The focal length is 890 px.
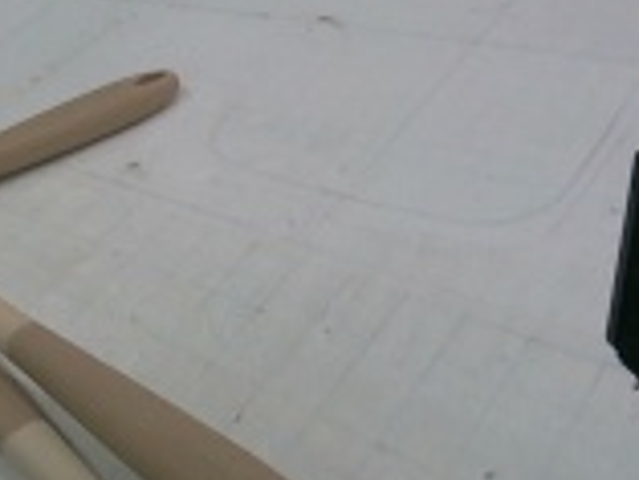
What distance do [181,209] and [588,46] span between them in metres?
0.164

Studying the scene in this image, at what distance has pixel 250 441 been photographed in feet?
0.804

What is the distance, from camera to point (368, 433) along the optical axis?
0.789 feet

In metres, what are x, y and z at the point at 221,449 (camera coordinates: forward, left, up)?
(0.230, 0.026, -0.053)

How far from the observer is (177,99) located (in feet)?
1.261

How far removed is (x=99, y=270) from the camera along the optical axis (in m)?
0.310

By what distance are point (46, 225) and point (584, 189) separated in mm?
194

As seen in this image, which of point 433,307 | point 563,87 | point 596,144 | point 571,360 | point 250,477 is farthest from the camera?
point 563,87

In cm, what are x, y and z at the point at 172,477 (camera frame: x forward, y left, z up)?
(22.8, 3.8, -6.1)

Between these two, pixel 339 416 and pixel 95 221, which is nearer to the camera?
pixel 339 416

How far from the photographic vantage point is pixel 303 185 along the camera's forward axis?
321 millimetres

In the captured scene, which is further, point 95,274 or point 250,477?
point 95,274

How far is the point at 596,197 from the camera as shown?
286 millimetres

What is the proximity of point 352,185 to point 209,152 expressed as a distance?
6.6 cm

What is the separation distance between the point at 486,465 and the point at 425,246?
7.9cm

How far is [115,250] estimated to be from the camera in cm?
31.7

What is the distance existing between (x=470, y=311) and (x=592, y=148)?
7.9 cm

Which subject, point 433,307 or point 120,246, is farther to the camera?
point 120,246

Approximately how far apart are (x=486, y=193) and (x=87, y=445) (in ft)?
0.486

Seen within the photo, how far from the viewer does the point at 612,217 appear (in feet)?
0.912

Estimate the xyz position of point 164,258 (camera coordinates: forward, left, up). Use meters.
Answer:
(0.308, 0.055, -0.006)

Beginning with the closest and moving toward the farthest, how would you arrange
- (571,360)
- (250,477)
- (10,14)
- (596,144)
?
(250,477)
(571,360)
(596,144)
(10,14)

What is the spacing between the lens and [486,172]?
1.001 feet
